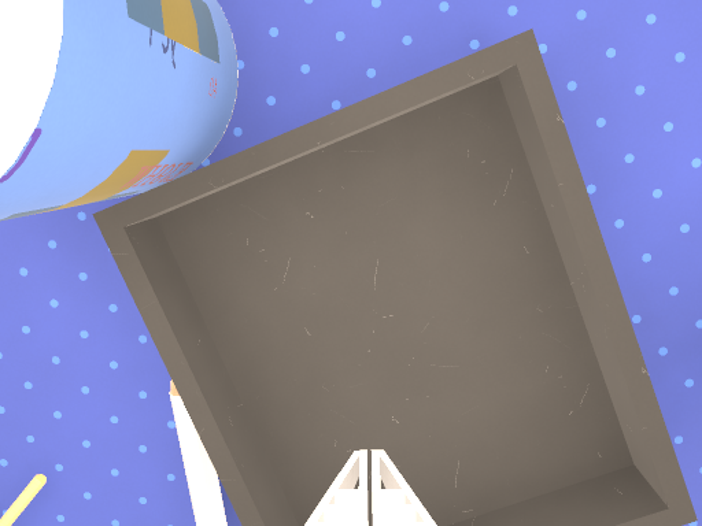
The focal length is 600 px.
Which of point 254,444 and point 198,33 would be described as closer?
point 198,33

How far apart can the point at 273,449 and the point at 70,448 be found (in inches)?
2.85

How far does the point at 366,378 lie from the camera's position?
19.7cm

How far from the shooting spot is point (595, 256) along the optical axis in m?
0.161

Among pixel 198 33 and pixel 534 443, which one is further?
pixel 534 443

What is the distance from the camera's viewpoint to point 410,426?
199 millimetres

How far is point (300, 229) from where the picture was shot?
0.188 metres

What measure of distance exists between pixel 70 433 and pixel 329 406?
92 millimetres

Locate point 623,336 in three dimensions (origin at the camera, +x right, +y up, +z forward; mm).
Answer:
(75, -20, 165)

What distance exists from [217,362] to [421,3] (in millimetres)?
127

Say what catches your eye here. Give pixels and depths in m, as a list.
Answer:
- can [109, 97]: 0.100 m
- tray [407, 311]: 0.192 m

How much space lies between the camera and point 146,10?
4.28 inches

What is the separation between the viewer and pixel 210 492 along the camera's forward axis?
201mm

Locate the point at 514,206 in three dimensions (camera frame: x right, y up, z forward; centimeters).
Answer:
(5.0, 1.7, 18.4)

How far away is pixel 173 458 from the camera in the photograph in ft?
0.686

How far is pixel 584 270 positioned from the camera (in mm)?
165

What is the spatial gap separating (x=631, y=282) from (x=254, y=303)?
4.72 inches

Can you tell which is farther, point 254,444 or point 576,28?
point 254,444
